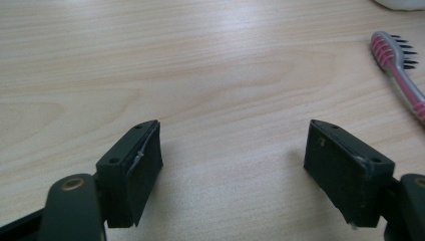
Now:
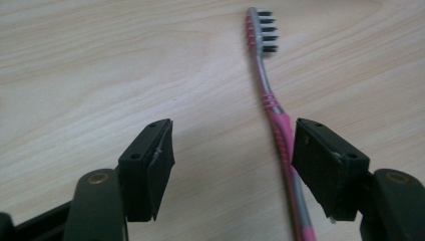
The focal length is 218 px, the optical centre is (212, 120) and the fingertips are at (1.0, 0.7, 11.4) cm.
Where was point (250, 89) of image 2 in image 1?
[392, 103]
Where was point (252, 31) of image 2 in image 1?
[387, 47]
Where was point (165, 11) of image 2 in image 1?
[290, 37]
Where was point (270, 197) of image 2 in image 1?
out of view
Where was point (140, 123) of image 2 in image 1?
[267, 124]
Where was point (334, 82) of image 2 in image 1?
out of view
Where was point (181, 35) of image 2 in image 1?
[306, 54]
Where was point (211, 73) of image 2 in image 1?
[344, 86]
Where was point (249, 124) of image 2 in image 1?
[401, 138]
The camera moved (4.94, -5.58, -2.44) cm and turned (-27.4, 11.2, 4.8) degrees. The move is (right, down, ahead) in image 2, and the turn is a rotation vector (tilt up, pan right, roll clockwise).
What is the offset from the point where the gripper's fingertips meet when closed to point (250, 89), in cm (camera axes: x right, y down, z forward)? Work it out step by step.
In image 1: (392, 103)
Lens distortion: small
With the camera's turn undone = (392, 103) rotated by (27.4, -11.2, -4.8) degrees = (346, -19)
Shift in y = -19 − 89 = -108 px
Pixels from centre = -19 − 120 = -139 px
Depth = (focal length × move down − pixels from centre × move ahead) ÷ shift = (218 × (-5.58) − (-139) × (-2.44)) ÷ (-108) = (-1216.44 − 339.16) ÷ (-108) = -1555.6 ÷ (-108) = 14.4 cm
Right of the camera = (x − centre x) × depth ÷ focal length = (250 − 212) × 14.4 ÷ 218 = 2.5 cm
Down from the camera = (y − centre y) × depth ÷ focal length = (89 − 120) × 14.4 ÷ 218 = -2.0 cm
From the fingertips = (right, down, depth) − fingertips = (2.5, -2.0, 14.4) − (1.0, 0.7, 11.4) = (1.5, -2.7, 3.0) cm
If I closed now, would that point be between the fingertips? no
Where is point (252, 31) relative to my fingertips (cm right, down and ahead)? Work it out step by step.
In image 1: (387, 47)
Lens distortion: small
With the camera's turn undone = (387, 47) rotated by (27.4, -11.2, -4.8) degrees = (358, -97)
Shift in y = -97 − 31 = -128 px
Pixels from centre = -97 − 120 = -217 px
Depth = (focal length × move down − pixels from centre × move ahead) ÷ shift = (218 × (-5.58) − (-217) × (-2.44)) ÷ (-128) = (-1216.44 − 529.48) ÷ (-128) = -1745.92 ÷ (-128) = 13.6 cm
Right of the camera = (x − centre x) × depth ÷ focal length = (252 − 212) × 13.6 ÷ 218 = 2.5 cm
Down from the camera = (y − centre y) × depth ÷ focal length = (31 − 120) × 13.6 ÷ 218 = -5.6 cm
From the fingertips = (right, down, depth) − fingertips = (2.5, -5.6, 13.6) − (1.0, 0.7, 11.4) = (1.5, -6.3, 2.2) cm
If I closed now, would that point be between the fingertips? no
